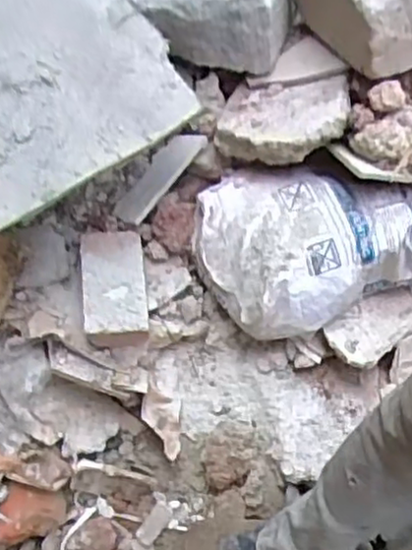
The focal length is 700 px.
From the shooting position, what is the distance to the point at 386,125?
92.8cm

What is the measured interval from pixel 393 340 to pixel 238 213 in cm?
29.8

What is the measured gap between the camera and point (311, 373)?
1015 millimetres

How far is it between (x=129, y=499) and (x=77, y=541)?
3.63 inches

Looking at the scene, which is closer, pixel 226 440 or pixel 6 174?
pixel 6 174

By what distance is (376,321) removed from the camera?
1024 millimetres

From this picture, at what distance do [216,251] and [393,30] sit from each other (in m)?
0.34

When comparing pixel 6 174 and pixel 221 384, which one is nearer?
pixel 6 174

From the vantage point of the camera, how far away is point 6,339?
3.181ft

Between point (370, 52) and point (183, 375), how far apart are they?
48.6cm

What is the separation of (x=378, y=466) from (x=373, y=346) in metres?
0.32

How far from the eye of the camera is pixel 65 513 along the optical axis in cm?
92.2

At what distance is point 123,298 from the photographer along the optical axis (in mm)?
931

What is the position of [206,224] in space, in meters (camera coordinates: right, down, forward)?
(0.002, -0.065, 0.991)

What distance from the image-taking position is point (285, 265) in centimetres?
92.0

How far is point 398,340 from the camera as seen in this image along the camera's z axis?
40.70 inches

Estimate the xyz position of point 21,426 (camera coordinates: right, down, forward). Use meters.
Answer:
(-0.250, 0.206, 0.937)

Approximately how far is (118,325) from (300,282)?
0.24 metres

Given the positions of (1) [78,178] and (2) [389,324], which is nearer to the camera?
(1) [78,178]

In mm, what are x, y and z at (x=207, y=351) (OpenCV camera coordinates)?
(3, 115, 1024)

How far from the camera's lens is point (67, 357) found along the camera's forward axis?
0.93 metres
